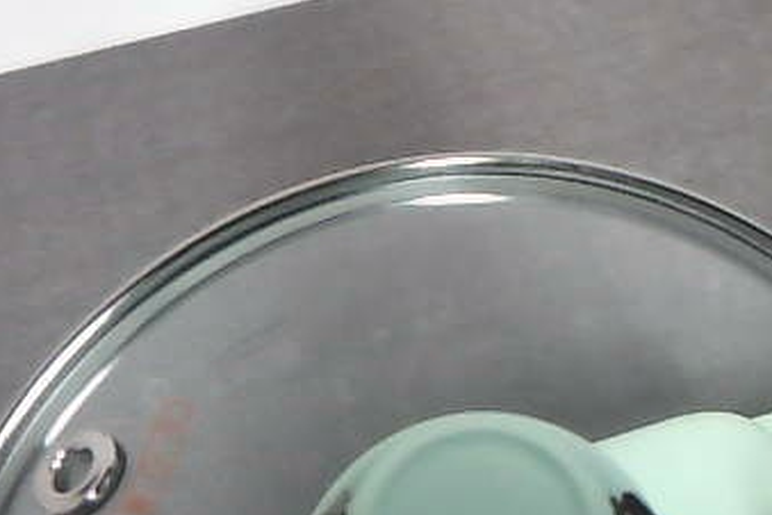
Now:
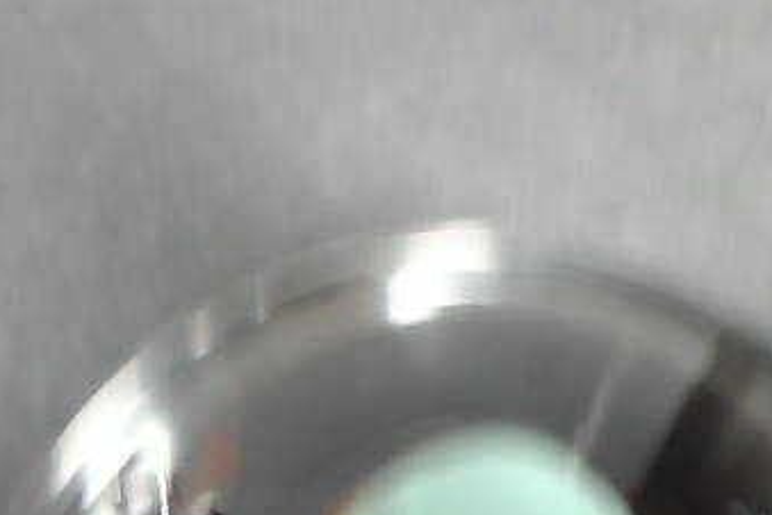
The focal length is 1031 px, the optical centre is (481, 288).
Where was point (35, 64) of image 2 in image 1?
[718, 33]
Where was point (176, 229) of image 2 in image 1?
out of view
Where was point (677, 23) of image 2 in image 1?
out of view
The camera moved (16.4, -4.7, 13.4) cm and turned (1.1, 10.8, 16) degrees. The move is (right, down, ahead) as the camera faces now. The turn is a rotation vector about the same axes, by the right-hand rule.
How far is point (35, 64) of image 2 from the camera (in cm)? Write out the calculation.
In image 1: (718, 33)
Lens distortion: small
Corrected for the turn = (718, 33) rotated by (-1.1, -10.8, -16) degrees = (447, 31)
Shift in x = 447 - 35 = 412 px
Pixels from centre = 447 - 481 = -34 px
Depth = (focal length * move right - pixels from centre * move ahead) / shift = (1031 * 16.4 - (-34) * 13.4) / 412 = (16908.4 - (-455.6)) / 412 = 17364 / 412 = 42.1 cm
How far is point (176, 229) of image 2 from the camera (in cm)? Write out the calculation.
In image 1: out of view, so can't triangulate
Estimated depth ~ 38.5 cm
